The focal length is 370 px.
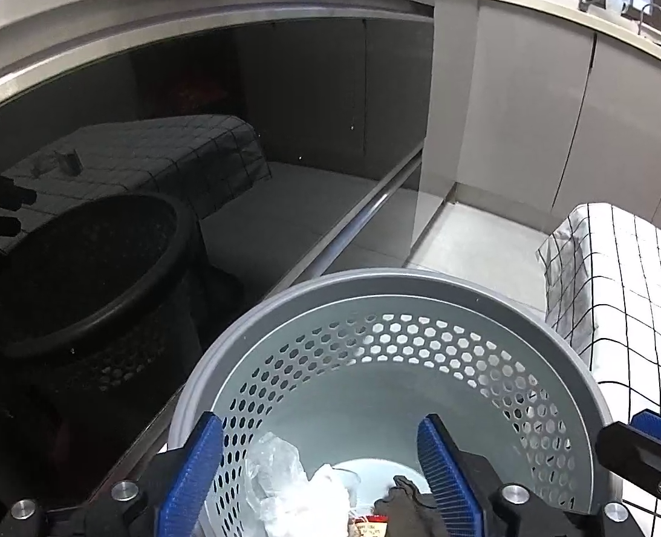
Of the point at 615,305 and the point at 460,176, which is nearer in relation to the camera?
the point at 615,305

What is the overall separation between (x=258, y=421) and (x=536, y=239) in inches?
46.86

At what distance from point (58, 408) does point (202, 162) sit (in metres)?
0.188

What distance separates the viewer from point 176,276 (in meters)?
0.250

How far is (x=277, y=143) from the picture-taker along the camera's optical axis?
30.3cm

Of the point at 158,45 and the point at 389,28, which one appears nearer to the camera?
the point at 158,45

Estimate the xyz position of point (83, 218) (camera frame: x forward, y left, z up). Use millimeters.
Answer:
(169, 133, 32)

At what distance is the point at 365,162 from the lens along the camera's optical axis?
1.587 ft

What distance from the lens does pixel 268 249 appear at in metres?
0.347

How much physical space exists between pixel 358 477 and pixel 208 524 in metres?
0.278

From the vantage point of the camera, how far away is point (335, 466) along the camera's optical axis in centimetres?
36.9

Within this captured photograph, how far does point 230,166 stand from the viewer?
0.865 ft

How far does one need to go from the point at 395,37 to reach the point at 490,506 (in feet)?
1.735

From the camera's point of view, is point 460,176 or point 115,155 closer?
point 115,155

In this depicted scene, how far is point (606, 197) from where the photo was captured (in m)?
0.950

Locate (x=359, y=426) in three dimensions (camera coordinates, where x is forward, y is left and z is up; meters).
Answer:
(0.351, -0.030, -0.158)

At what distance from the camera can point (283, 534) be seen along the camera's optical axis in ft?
0.820

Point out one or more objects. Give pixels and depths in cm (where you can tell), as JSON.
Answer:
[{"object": "clear plastic bag", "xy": [268, 467]}, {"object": "built-in oven", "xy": [139, 192], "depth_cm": 19.9}]
